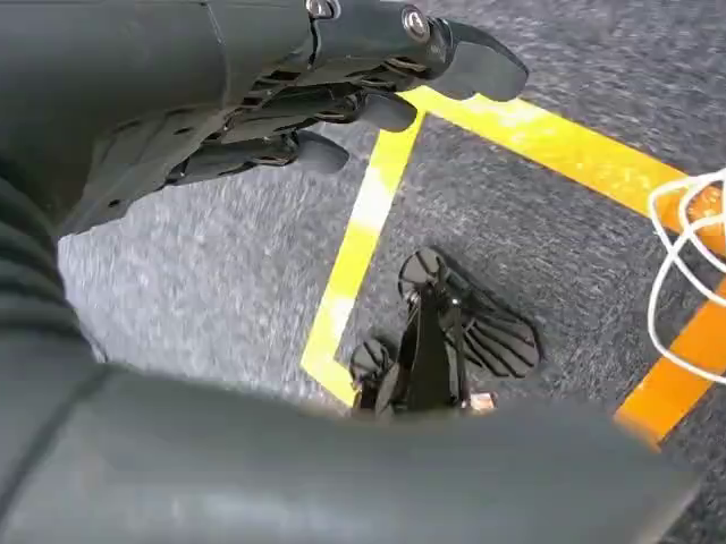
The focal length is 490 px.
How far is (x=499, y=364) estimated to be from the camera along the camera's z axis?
2.404 feet

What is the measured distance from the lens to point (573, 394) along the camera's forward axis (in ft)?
2.257

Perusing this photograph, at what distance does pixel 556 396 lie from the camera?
70.3 centimetres

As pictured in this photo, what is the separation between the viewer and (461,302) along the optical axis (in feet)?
2.395

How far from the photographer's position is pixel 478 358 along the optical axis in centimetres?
74.8
